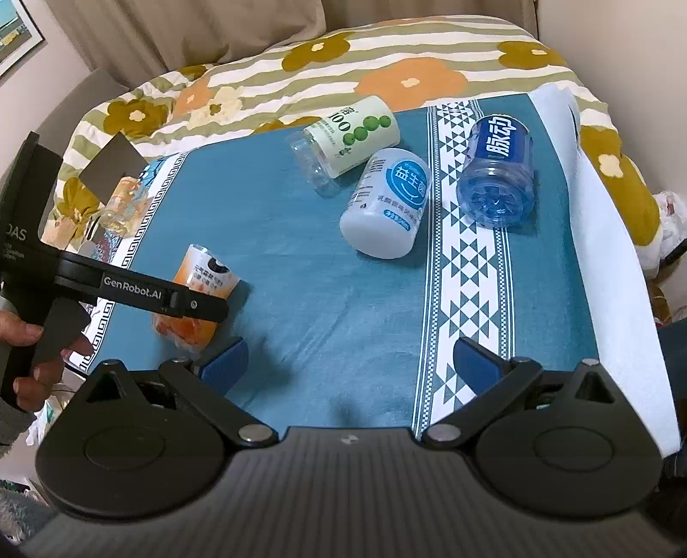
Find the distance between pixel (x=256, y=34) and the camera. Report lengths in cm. 113 cm
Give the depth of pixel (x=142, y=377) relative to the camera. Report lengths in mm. 77 mm
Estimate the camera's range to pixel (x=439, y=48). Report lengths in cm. 77 cm
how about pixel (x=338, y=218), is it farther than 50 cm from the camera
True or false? false
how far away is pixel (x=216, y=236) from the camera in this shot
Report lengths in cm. 35 cm
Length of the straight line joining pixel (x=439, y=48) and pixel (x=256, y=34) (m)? 0.88 m
